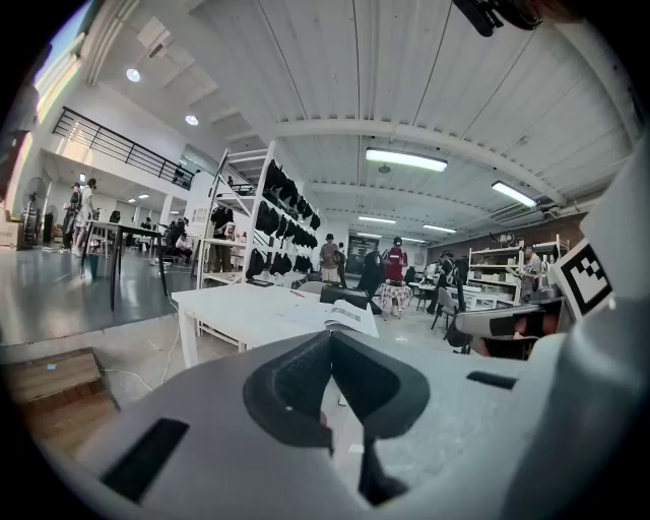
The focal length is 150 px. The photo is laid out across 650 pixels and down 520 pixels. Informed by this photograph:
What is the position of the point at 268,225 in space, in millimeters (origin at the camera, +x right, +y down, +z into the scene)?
(-516, -262, 1265)

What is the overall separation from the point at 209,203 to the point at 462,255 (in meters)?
6.191

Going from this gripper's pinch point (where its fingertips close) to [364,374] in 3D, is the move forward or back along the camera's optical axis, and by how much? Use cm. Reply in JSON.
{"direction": "back", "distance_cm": 4.0}

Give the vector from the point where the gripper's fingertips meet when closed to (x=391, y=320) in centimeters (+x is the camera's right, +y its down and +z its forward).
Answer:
(116.0, 113.5, 247.2)

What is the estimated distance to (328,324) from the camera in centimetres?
45.4

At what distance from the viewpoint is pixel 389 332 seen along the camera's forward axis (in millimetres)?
2072

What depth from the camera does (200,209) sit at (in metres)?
4.213

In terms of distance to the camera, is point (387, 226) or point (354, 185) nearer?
point (354, 185)

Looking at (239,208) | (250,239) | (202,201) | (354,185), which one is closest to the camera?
(250,239)

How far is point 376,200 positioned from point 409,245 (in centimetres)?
175.5

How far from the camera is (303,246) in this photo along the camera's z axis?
2461mm

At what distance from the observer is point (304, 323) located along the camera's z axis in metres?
0.474

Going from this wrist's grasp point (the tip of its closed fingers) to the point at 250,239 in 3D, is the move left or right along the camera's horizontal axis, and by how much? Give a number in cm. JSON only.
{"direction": "left", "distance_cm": 63.3}

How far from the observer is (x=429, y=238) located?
4214 mm

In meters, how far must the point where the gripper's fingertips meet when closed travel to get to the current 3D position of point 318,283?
1.153

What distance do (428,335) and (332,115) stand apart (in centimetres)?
348.3

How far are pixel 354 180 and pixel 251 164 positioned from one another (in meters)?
2.566

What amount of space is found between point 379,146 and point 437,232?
3432 mm

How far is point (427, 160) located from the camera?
5.539ft

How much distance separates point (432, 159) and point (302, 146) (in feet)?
6.873

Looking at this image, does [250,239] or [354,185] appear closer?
[250,239]

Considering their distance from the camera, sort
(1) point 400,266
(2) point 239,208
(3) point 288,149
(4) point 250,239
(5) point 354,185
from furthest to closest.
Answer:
1. (5) point 354,185
2. (1) point 400,266
3. (3) point 288,149
4. (2) point 239,208
5. (4) point 250,239

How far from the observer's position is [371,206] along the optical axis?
4119 mm

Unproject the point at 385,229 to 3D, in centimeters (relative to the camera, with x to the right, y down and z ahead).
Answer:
(171.4, -81.4, 438.5)

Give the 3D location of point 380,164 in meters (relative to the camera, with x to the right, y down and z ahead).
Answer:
(0.977, -1.728, 2.533)

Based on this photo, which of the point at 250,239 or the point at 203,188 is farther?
the point at 203,188

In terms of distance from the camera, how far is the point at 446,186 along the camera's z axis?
2.643 meters
